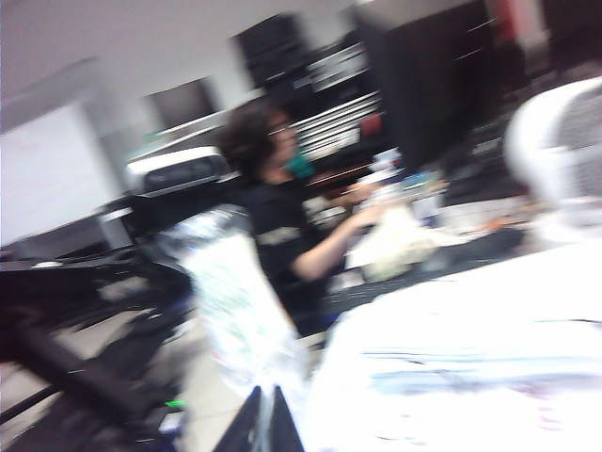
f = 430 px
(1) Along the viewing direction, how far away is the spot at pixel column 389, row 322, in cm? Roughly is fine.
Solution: 67 cm
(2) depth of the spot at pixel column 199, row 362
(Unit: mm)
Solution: 2432 mm
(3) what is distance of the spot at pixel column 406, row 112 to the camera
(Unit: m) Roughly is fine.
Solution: 0.87 m
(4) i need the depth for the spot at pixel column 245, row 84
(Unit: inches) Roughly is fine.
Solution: 122 in
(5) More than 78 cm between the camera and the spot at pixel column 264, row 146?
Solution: Yes
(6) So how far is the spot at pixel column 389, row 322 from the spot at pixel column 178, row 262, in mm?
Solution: 441 mm
